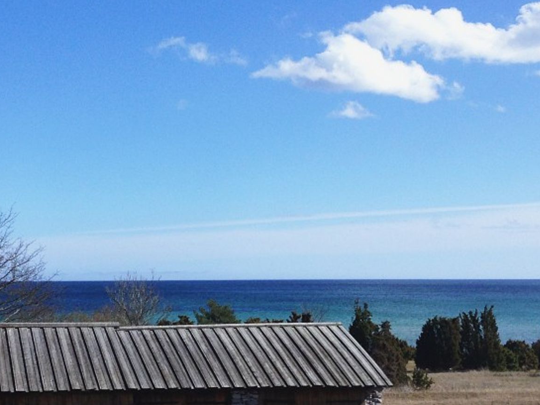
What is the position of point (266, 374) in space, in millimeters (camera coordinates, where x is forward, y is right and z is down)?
(21821, -83, 4540)

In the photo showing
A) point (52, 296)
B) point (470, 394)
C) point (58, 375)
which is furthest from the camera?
point (52, 296)

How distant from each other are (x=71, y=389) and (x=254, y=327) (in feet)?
20.0

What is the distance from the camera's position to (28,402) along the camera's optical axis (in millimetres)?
20466

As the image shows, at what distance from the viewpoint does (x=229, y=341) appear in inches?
923

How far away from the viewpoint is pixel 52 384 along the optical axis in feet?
67.1

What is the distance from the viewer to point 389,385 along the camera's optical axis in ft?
71.9

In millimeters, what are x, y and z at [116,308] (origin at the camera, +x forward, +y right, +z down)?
(58565, -10784, 7523)

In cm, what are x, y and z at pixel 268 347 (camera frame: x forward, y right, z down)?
(2330, -4, 409)

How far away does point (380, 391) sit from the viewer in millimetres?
22274

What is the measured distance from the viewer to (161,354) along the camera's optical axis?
73.5ft

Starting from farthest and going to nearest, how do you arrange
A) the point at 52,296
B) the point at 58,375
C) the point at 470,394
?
the point at 52,296
the point at 470,394
the point at 58,375

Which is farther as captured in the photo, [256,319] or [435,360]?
[435,360]

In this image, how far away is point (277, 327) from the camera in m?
24.8

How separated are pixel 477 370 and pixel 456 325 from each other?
3.05 meters

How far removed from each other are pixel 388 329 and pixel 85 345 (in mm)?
24343

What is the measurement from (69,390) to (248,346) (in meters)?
5.20

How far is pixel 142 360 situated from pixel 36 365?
8.74ft

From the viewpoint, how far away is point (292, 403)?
21.9 meters

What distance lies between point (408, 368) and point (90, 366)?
34.1 m

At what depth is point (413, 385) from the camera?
127 feet

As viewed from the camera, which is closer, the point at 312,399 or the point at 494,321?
the point at 312,399

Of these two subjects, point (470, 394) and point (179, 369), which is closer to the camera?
point (179, 369)
